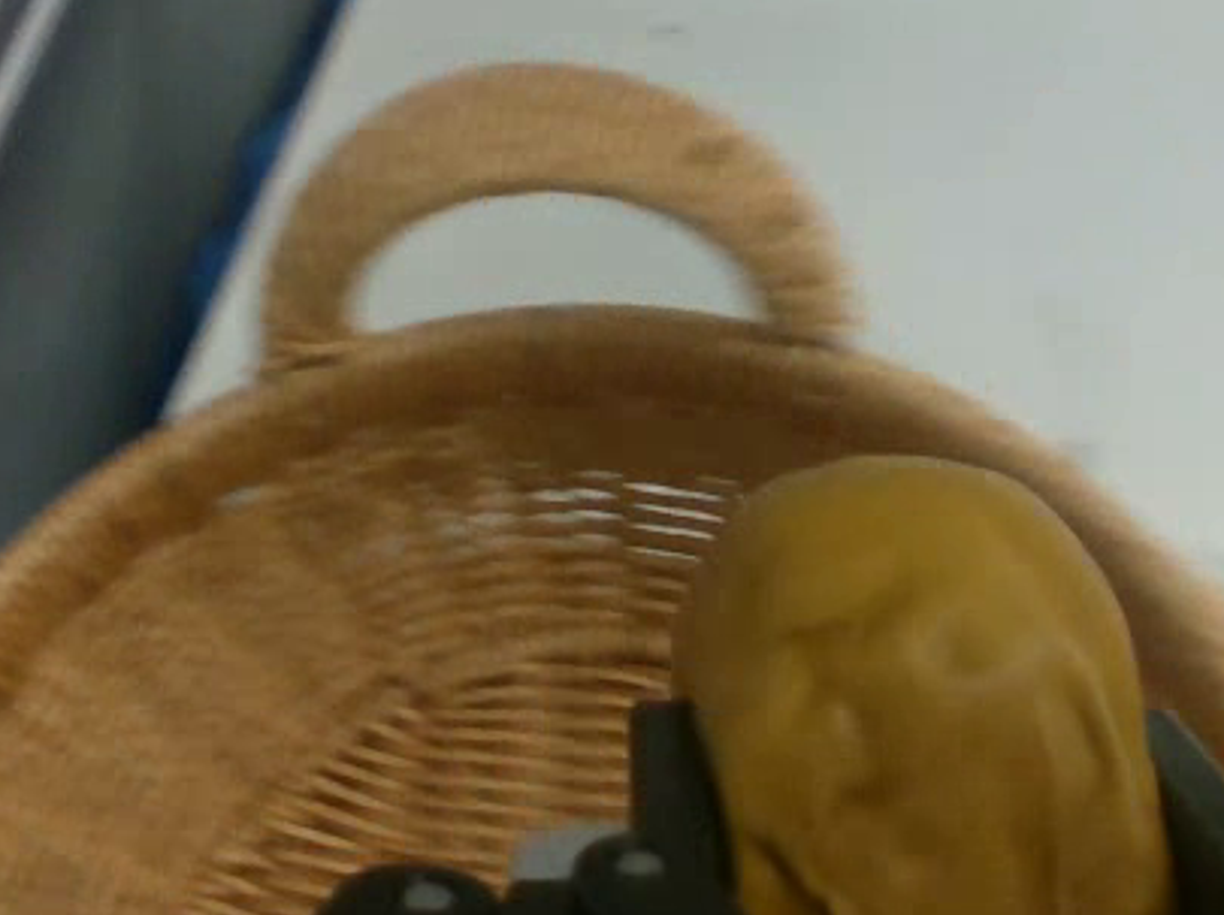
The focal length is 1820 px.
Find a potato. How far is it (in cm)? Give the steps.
Position in the image: (932, 753)
Endpoints: (722, 805), (1147, 742)
Span in pixels = √((1147 − 722)² + (805 − 742)²) = 430 px
True span ≈ 3.7 cm
Distance from the camera = focal length × true span ÷ span in pixels = 1820 × 3.7 ÷ 430 = 15.7 cm
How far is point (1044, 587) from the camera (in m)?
0.162
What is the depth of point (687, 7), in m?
0.468
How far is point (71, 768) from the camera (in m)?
0.359
